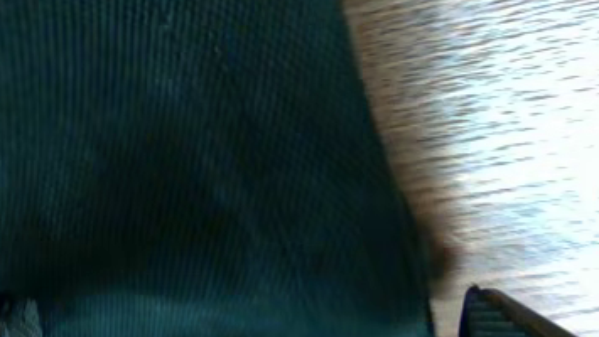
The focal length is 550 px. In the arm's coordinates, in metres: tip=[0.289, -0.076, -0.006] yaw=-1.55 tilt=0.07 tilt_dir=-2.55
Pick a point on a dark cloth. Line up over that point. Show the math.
Dark cloth: at (43, 115)
Spot straight below the gripper: (248, 299)
Gap right in the image ≈ -0.030 m
Gap up in the image ≈ 0.036 m
Image right, in the arm's axes = (cos(yaw), sin(yaw)) = (cos(-1.55), sin(-1.55)) = (0.021, -1.000)
Image up, in the arm's axes = (-sin(yaw), cos(yaw)) = (1.000, 0.021)
Move = gap right × image right + gap up × image up = -0.030 × (0.021, -1.000) + 0.036 × (1.000, 0.021) = (0.035, 0.031) m
New position = tip + move = (0.289, -0.076) + (0.035, 0.031) = (0.324, -0.045) m
Length of the move = √(0.035² + 0.031²) = 0.047 m
Lined up before moving (within 0.02 m)? 0.047 ≥ 0.02, so no
